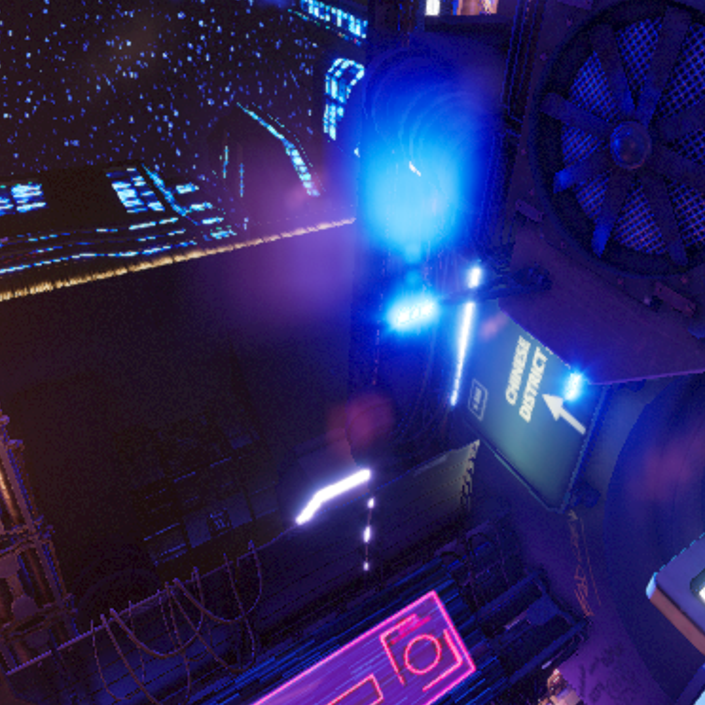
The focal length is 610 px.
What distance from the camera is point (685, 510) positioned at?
69.4 ft

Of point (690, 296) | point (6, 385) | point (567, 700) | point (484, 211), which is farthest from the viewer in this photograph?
point (6, 385)

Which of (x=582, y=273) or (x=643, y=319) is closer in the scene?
(x=643, y=319)

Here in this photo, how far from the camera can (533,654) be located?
856 inches

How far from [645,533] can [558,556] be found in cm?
318

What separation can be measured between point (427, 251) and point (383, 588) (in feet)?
106

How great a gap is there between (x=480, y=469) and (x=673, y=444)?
316 inches

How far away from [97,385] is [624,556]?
69767mm

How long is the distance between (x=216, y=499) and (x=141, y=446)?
12.2 metres

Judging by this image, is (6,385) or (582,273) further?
(6,385)

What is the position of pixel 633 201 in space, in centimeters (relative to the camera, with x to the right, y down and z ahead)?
(420, -224, 841)

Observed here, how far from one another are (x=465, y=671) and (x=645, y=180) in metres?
17.5

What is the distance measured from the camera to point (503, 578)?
24101 mm

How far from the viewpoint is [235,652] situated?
19599mm

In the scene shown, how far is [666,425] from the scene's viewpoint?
18.8 meters

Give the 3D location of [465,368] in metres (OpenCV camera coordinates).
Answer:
(4.27, 0.49, 22.41)

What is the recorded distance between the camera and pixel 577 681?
23.8 meters

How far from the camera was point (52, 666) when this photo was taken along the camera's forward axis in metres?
16.0

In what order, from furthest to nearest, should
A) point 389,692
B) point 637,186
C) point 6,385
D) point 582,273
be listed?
point 6,385
point 389,692
point 582,273
point 637,186

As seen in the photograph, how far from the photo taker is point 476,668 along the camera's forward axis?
67.2ft

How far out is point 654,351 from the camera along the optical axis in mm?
9629

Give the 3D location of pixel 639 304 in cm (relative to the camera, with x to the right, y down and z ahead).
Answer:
(477, -81, 957)

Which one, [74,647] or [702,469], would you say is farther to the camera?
[702,469]
